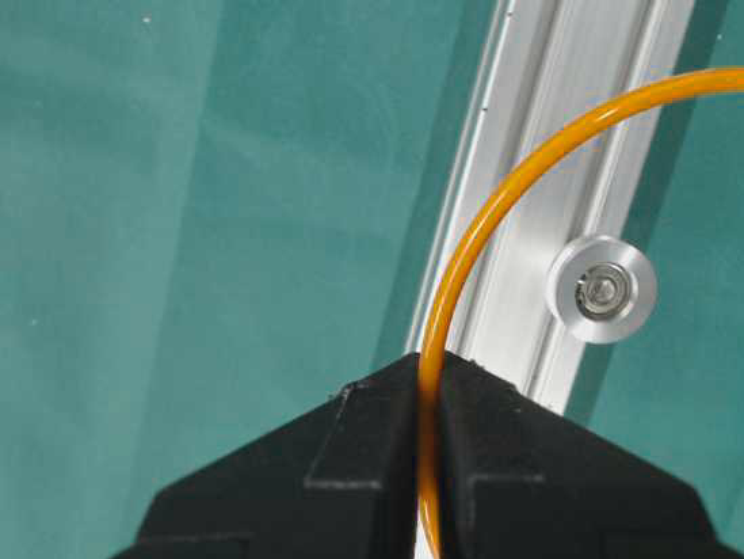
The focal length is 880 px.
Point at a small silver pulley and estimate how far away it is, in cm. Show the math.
Position in the image: (601, 292)
Edge pixels: (546, 289), (656, 289)
Size in the image = 656 - 546 = 110 px
Physical size ≈ 3.3 cm
Distance = focal length · physical size / size in the image = 880 · 3.3 / 110 = 26.4 cm
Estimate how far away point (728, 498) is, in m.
0.37
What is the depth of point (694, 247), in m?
0.34
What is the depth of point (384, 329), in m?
0.33
